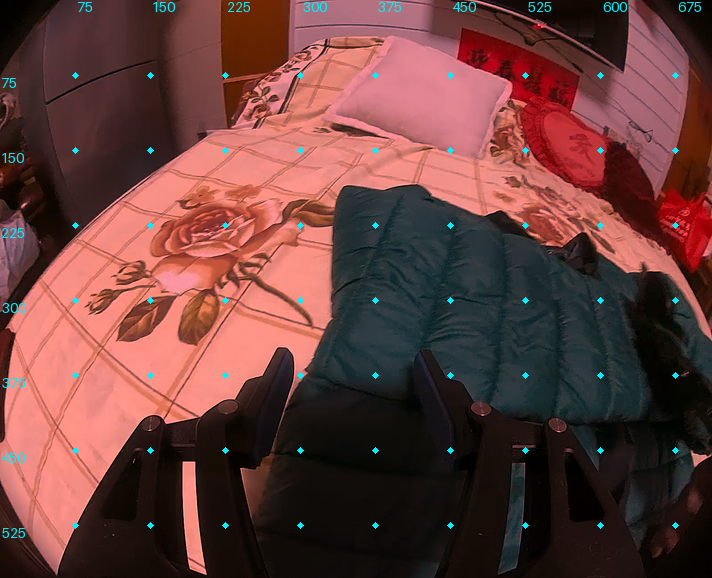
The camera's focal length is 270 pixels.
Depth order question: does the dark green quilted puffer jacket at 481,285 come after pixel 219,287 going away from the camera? no
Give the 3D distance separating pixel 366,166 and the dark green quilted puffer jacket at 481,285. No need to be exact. 30 cm
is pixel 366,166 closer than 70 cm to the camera yes
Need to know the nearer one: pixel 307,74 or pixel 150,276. pixel 150,276
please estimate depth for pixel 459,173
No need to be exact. 45 cm
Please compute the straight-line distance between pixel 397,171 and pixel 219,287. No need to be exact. 33 cm
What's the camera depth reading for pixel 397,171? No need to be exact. 42 cm
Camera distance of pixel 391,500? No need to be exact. 11 cm
